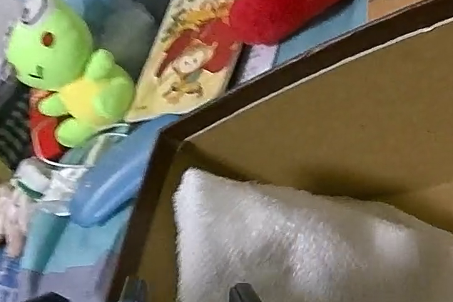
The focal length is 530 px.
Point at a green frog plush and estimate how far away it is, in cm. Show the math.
Location: (53, 52)
Opposite edges: (24, 1), (106, 127)
Apparent span = sqrt((106 - 24)^2 + (127 - 1)^2) = 150 px
Actual span ≈ 17.0 cm
Depth = focal length * actual span / apparent span = 530 * 17.0 / 150 = 60.1 cm
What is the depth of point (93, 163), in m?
0.563
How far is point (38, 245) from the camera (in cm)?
56.6
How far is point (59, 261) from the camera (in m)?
0.548
